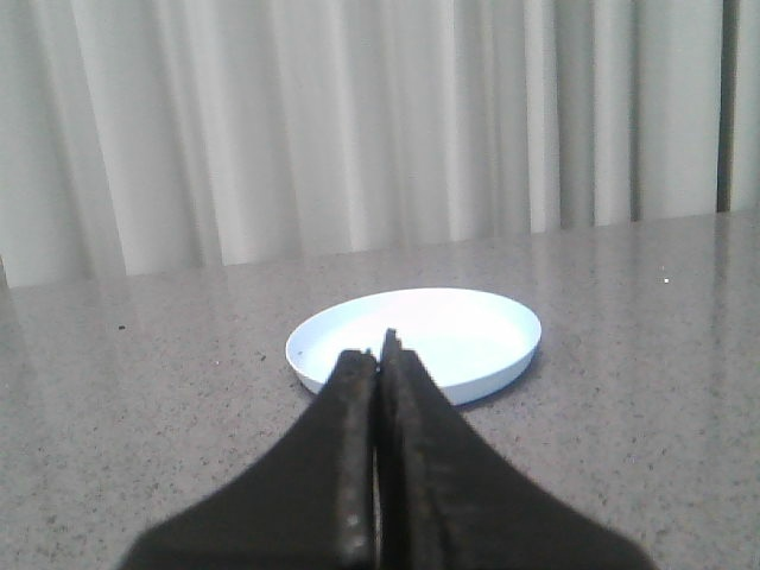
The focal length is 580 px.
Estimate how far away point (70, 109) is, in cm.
72.3
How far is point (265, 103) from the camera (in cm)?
73.4
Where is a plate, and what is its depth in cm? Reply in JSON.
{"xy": [476, 340], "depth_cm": 45.1}
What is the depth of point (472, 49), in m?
0.724
